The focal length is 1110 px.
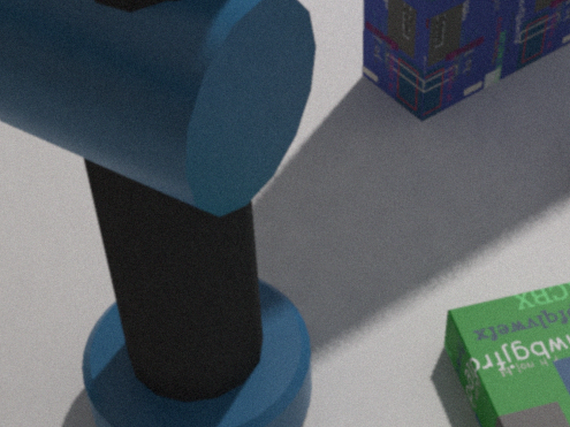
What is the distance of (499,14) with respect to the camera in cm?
62.9

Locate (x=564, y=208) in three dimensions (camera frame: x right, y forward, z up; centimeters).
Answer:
(15.0, 59.2, 0.3)

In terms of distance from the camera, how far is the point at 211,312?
0.434 metres

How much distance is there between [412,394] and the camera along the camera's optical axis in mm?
512

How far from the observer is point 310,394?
0.504 meters

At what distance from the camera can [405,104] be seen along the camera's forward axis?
2.133 ft

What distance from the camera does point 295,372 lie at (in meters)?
0.480

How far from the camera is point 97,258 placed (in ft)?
1.900

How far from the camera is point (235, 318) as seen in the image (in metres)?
0.445

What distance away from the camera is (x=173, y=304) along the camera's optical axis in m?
0.426
